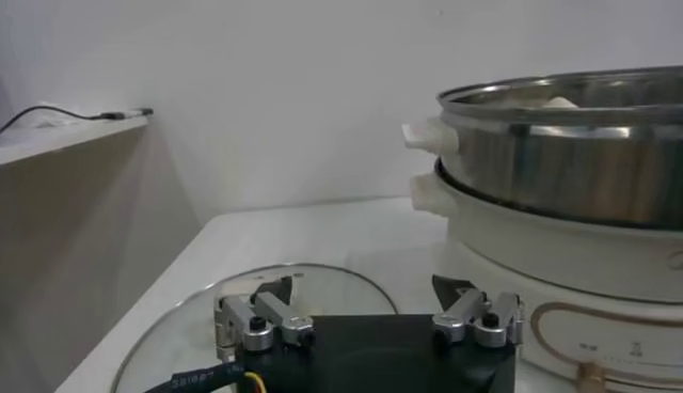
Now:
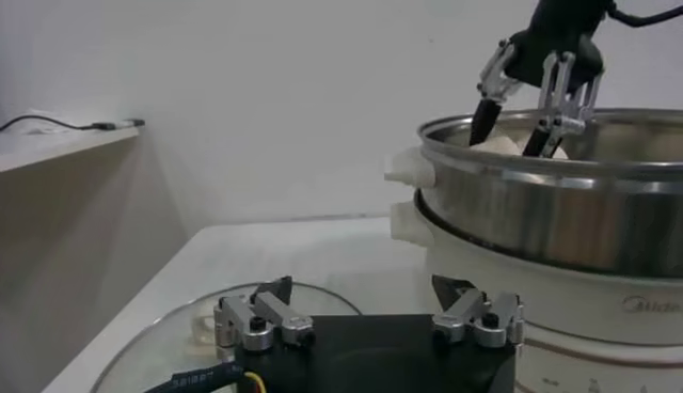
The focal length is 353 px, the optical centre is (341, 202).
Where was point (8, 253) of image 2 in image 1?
[25, 248]
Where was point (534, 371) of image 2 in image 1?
[569, 337]
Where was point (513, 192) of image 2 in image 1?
[543, 148]
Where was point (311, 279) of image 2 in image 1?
[329, 259]
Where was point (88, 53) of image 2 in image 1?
[93, 43]
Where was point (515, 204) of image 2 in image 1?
[549, 161]
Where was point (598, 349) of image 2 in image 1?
[640, 310]
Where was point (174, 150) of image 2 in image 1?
[184, 138]
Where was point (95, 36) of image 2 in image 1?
[99, 25]
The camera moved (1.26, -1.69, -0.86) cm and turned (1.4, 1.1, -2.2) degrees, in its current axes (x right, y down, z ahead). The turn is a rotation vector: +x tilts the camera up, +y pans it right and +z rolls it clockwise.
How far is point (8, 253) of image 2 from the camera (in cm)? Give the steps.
Match in image 1: (25, 248)
Lens distortion: small
Corrected for the turn = (25, 248) rotated by (-1.4, -1.1, 2.2) degrees = (10, 245)
Shift in y = 245 - 253 = -8 px, too small to triangulate
Depth by eye: about 78.2 cm
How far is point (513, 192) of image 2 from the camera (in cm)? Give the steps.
Match in image 1: (543, 148)
Lens distortion: small
Corrected for the turn = (543, 148) rotated by (-1.4, -1.1, 2.2) degrees = (535, 165)
Shift in y = 165 - 192 = -27 px
Pixels from centre = 165 - 202 = -37 px
Depth = (focal length * move down - pixels from centre * move ahead) / shift = (353 * (-1.69) - (-37) * (-0.86)) / (-27) = (-596.57 - 31.82) / (-27) = -628.39 / (-27) = 23.3 cm
